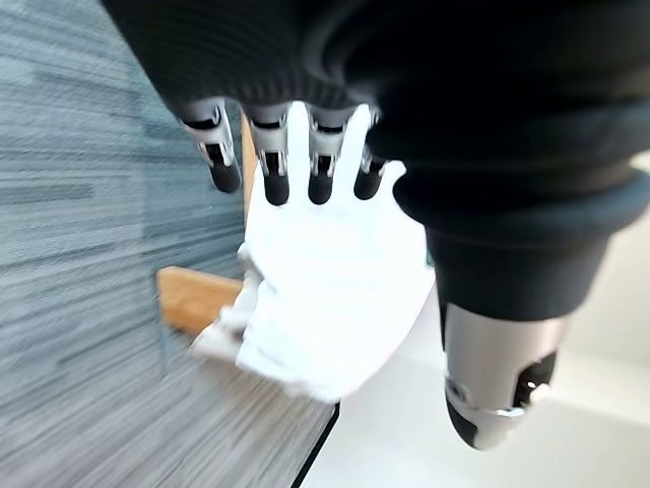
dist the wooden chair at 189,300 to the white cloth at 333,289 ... 35.2 centimeters.
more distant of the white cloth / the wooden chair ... The wooden chair.
